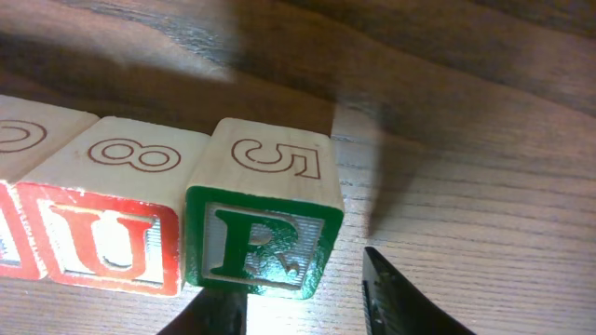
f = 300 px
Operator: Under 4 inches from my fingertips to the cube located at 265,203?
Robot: Yes
